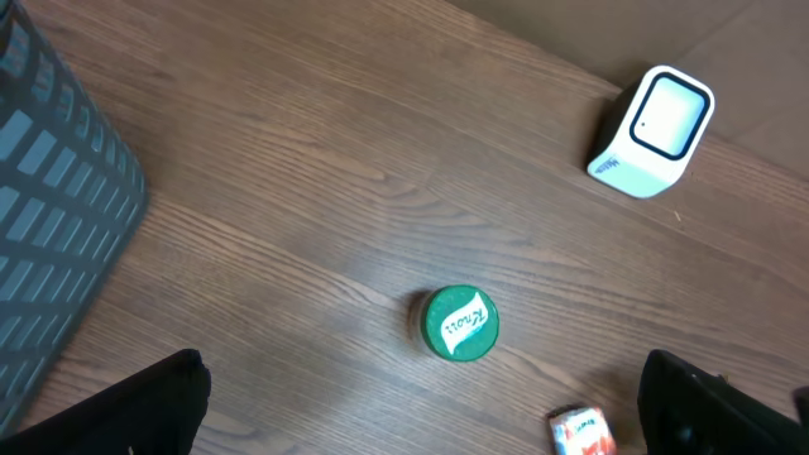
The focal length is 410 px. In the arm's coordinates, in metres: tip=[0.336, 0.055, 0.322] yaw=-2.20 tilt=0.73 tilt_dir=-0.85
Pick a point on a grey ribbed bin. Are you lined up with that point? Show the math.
Grey ribbed bin: pixel (51, 215)
Where the gripper would land if it went straight down: (339, 343)
Offset right in the picture ≈ -0.189 m
Offset up in the picture ≈ 0.079 m
Picture right, in the arm's axes = (cos(yaw), sin(yaw)) = (cos(-2.20), sin(-2.20)) = (-0.589, -0.808)
Picture up, in the arm's axes = (-sin(yaw), cos(yaw)) = (0.808, -0.589)
Move = offset right × picture right + offset up × picture up = -0.189 × (-0.589, -0.808) + 0.079 × (0.808, -0.589) = (0.175, 0.106) m
Target = tip + move = (0.336, 0.055) + (0.175, 0.106) = (0.511, 0.161) m
Distance to move = √(0.175² + 0.106²) = 0.205 m
Lined up (within 0.02 m)? 0.205 ≥ 0.02, so no
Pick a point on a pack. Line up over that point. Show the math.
Pack: pixel (582, 434)
Where the gripper would land if it went straight down: (339, 343)
Offset right in the picture ≈ 0.244 m
Offset up in the picture ≈ -0.087 m
Picture right, in the arm's axes = (cos(yaw), sin(yaw)) = (cos(-2.20), sin(-2.20)) = (-0.589, -0.808)
Picture up, in the arm's axes = (-sin(yaw), cos(yaw)) = (0.808, -0.589)
Move = offset right × picture right + offset up × picture up = 0.244 × (-0.589, -0.808) + (-0.087) × (0.808, -0.589) = (-0.214, -0.146) m
Target = tip + move = (0.336, 0.055) + (-0.214, -0.146) = (0.122, -0.091) m
Distance to move = √((-0.214)² + (-0.146)²) = 0.259 m
Lined up to begin with (within 0.02 m)? 0.259 ≥ 0.02, so no
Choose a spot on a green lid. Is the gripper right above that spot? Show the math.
Green lid: pixel (458, 324)
Where the gripper would land if it went straight down: (339, 343)
Offset right in the picture ≈ 0.094 m
Offset up in the picture ≈ 0.018 m
Picture right, in the arm's axes = (cos(yaw), sin(yaw)) = (cos(-2.20), sin(-2.20)) = (-0.589, -0.808)
Picture up, in the arm's axes = (-sin(yaw), cos(yaw)) = (0.808, -0.589)
Move = offset right × picture right + offset up × picture up = 0.094 × (-0.589, -0.808) + 0.018 × (0.808, -0.589) = (-0.041, -0.087) m
Target = tip + move = (0.336, 0.055) + (-0.041, -0.087) = (0.295, -0.032) m
Distance to move = √((-0.041)² + (-0.087)²) = 0.096 m
Lined up (within 0.02 m)? 0.096 ≥ 0.02, so no
